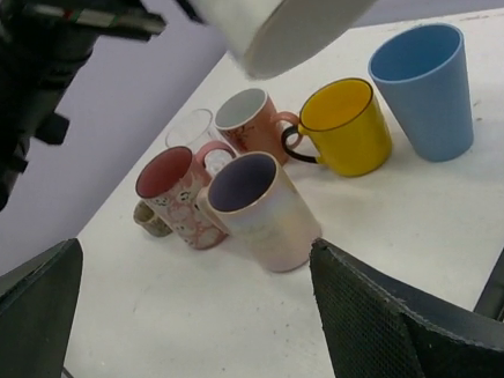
Keeping the beige mug located at [264, 212] where it is, which way must the blue tumbler be moved to reach it, right or left? left
Reply with right or left: which side of the yellow mug located at [345, 125] is the orange-pink mug located at [250, 117] on in the image? left
is the pink patterned mug located at [180, 194] left or right of the yellow mug located at [345, 125] in this picture? left
In the image, should the pink patterned mug located at [180, 194] move up or down to reach the orange-pink mug located at [250, 117]? up
In the displayed image, does the orange-pink mug located at [250, 117] lie down or up relative to the beige mug located at [264, 212]? up
Please state whether the pink patterned mug located at [180, 194] is down or up from the blue tumbler in the image frame. down
Within the camera frame, is the pink patterned mug located at [180, 194] situated up or down from the yellow mug located at [345, 125]? down
